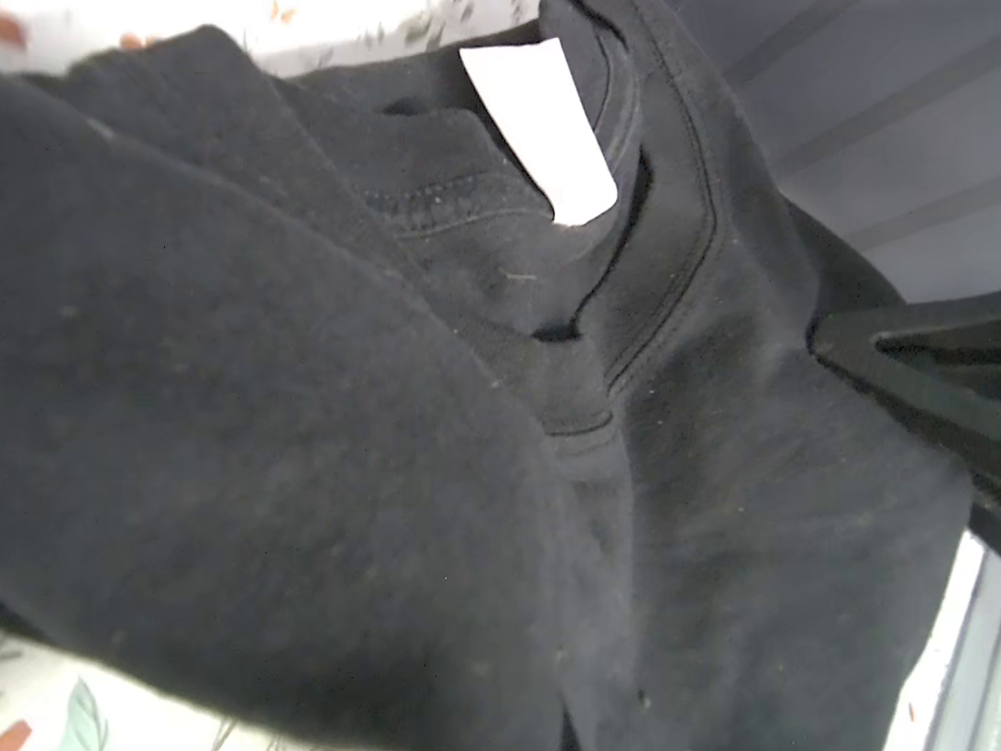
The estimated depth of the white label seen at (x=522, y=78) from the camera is 18.0 cm.
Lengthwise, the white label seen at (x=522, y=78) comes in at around 5.4 cm.
